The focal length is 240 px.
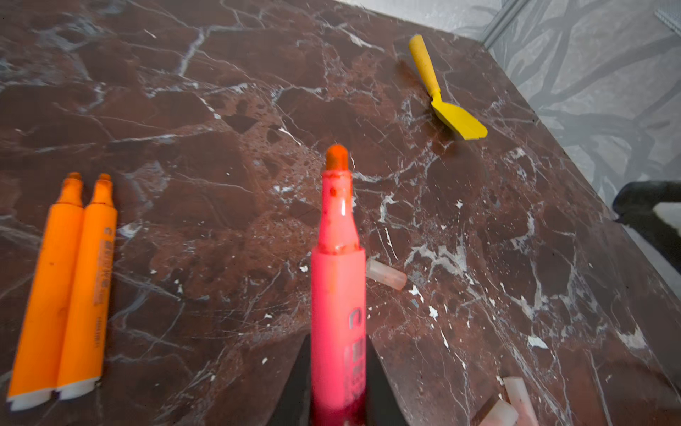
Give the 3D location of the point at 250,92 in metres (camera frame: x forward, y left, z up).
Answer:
(0.257, 0.096, 0.120)

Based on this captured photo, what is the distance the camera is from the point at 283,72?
0.951 feet

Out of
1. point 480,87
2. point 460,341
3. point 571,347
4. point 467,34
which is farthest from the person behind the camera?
point 467,34

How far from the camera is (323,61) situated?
1.085ft

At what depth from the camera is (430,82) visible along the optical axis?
38.9 cm

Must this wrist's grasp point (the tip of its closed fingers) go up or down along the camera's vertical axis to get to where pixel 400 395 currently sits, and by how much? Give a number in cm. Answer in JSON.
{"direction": "down", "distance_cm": 7.9}

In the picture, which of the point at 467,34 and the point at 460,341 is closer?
the point at 460,341

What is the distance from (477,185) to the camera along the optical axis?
33.8cm

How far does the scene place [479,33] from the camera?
2.123ft

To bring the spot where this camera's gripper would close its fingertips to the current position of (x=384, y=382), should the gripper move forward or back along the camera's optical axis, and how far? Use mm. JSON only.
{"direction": "back", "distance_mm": 31}

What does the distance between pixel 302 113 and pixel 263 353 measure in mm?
223

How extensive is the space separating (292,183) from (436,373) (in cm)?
19.8

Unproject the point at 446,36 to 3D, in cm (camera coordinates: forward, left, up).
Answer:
(54.8, -24.6, 37.7)

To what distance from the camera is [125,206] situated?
0.168 m

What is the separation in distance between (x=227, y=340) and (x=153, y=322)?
0.146 feet

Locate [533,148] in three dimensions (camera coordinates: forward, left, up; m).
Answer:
(0.457, -0.371, 0.113)

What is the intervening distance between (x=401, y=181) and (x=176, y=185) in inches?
8.81

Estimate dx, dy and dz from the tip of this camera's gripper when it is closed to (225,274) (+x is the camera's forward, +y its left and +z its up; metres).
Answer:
(0.078, 0.082, 0.009)

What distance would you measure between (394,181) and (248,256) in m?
0.177

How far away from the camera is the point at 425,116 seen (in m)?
0.365

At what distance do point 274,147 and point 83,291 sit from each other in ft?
0.541

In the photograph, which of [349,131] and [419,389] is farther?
[349,131]

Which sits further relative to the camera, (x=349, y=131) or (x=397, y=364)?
(x=349, y=131)

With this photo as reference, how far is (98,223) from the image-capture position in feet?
0.483

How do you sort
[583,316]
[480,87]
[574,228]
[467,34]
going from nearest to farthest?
[583,316] → [574,228] → [480,87] → [467,34]

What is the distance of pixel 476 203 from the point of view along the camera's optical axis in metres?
0.319

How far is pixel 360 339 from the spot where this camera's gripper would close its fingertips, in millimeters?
38
